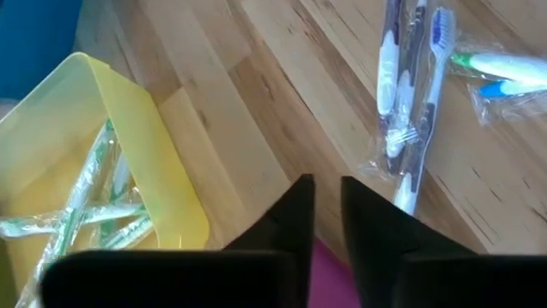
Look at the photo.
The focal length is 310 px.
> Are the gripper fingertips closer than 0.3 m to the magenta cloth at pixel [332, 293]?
Yes
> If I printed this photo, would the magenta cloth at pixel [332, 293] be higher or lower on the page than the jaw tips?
Lower
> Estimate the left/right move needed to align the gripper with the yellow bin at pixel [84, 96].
Left by 0.212 m
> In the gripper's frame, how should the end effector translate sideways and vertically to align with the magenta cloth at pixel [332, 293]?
Right by 0.011 m, down by 0.107 m
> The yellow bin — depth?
Approximately 0.281 m
